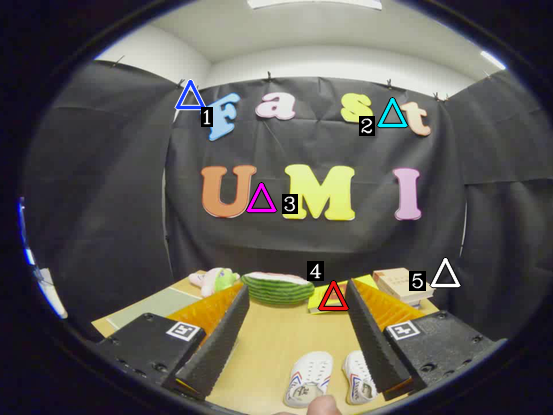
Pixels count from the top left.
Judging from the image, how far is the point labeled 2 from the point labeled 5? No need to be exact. roughly 1070 mm
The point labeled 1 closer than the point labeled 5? no
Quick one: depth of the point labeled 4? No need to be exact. roughly 594 mm
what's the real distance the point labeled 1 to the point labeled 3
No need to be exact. roughly 980 mm
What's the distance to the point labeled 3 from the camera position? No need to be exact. roughly 864 mm
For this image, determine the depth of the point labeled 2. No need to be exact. roughly 690 mm
